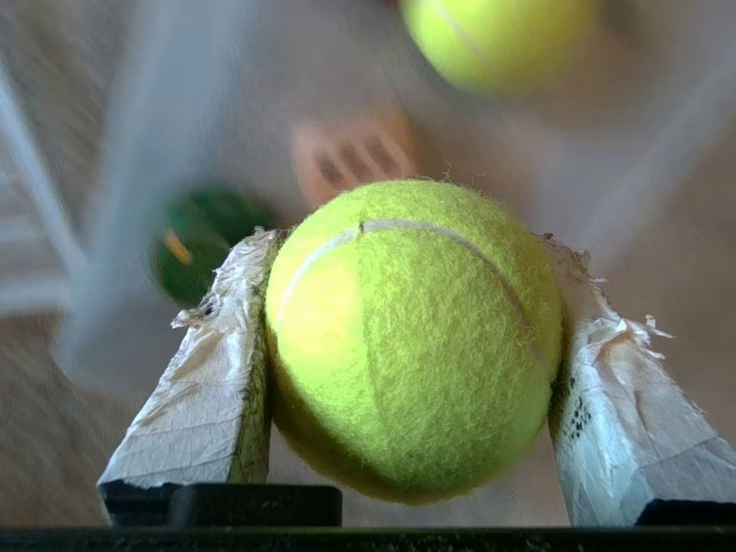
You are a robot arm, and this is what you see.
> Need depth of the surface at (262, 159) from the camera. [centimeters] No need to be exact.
~26 cm.
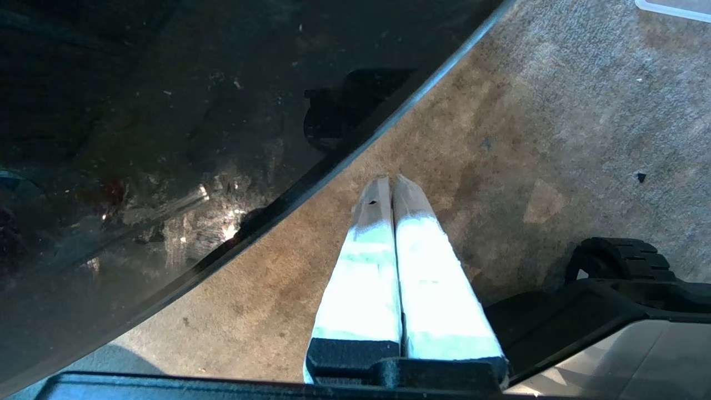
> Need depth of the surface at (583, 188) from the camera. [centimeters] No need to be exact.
~52 cm.
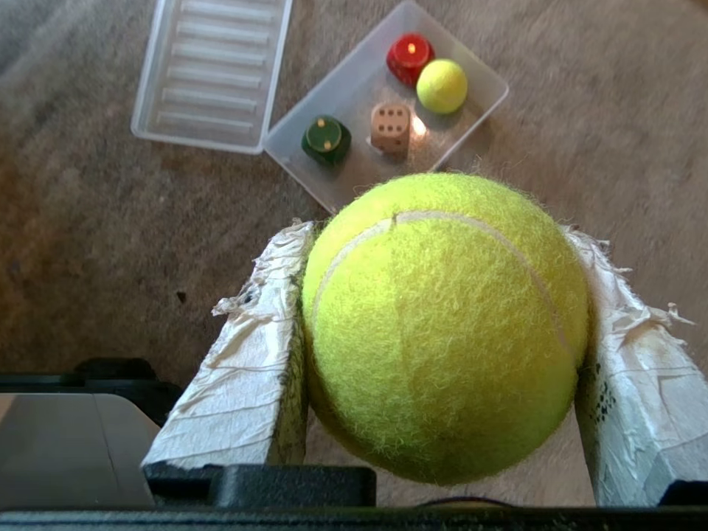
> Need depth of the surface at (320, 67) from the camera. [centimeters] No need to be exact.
~67 cm.
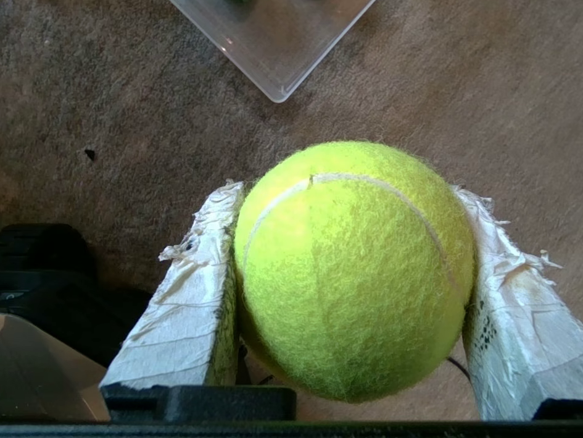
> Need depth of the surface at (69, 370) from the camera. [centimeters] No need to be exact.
~31 cm.
